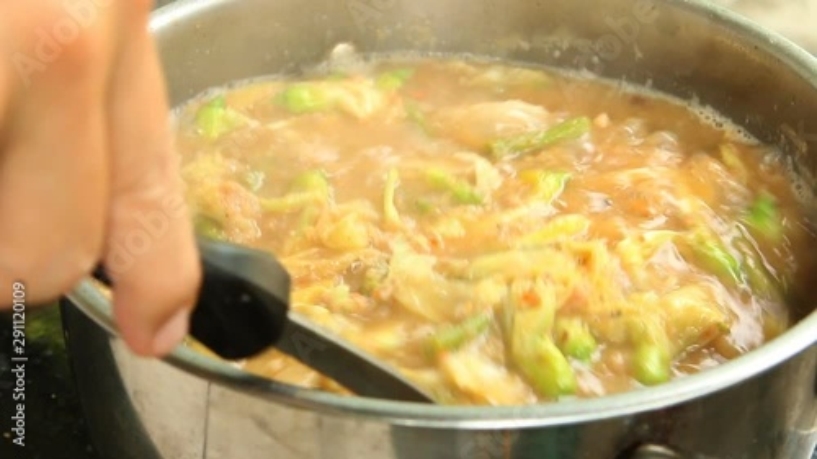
Can you tell me whether the green vegetable piece located at (x=536, y=338) or the green bean located at (x=540, y=138) is closer to the camera?
Answer:
the green vegetable piece
Figure out the length of the green bean located at (x=540, y=138). Round it.
Answer:
approx. 4 centimeters
What is the depth value of the metal ladle? Round it.
Answer:
approx. 39 centimeters
Is the green vegetable piece located at (x=536, y=338)'s width bigger than 2.4 centimeters? Write 1 for yes and 0 for no.
Answer:
0
